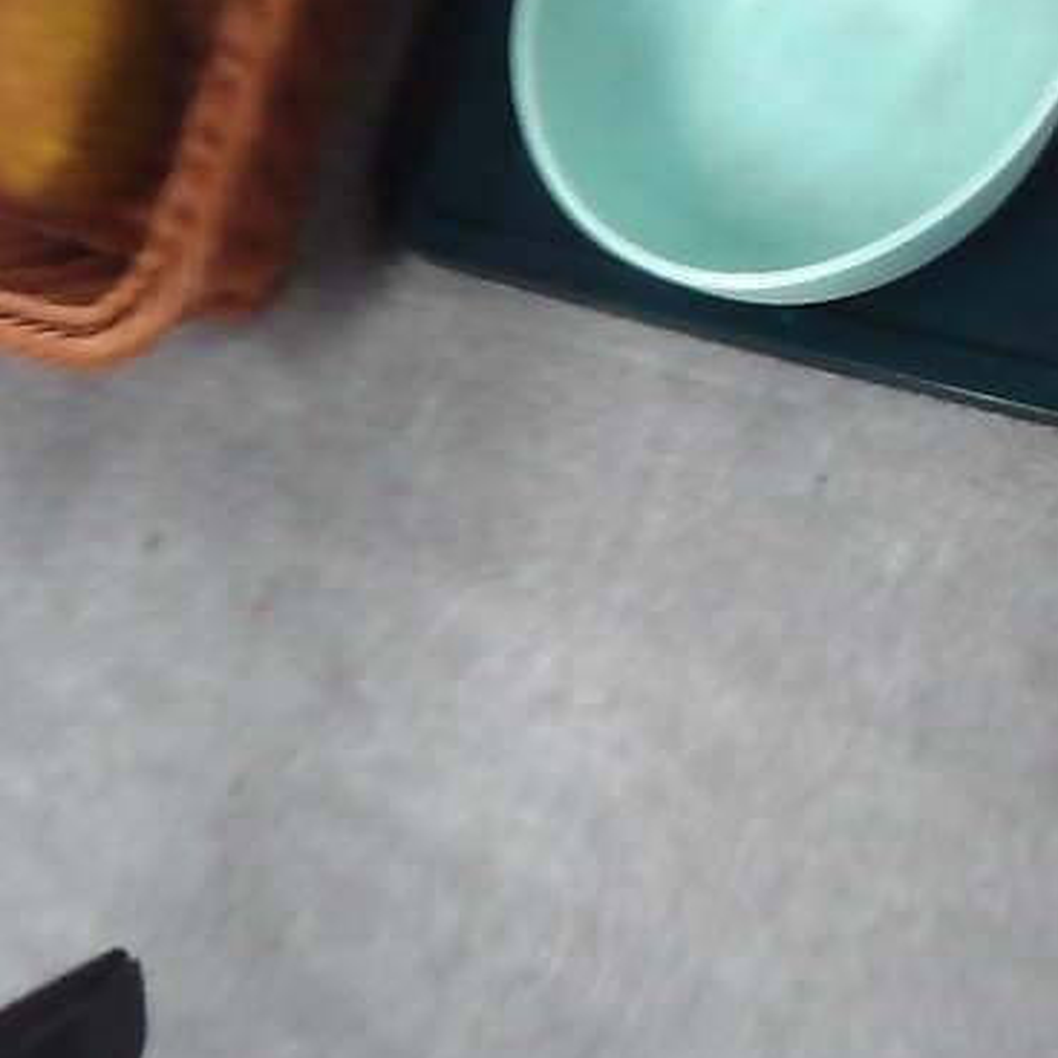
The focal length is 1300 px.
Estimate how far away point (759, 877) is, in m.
0.301
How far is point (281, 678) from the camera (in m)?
0.356
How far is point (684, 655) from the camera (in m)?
0.313
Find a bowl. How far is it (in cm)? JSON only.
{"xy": [765, 145], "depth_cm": 30.7}
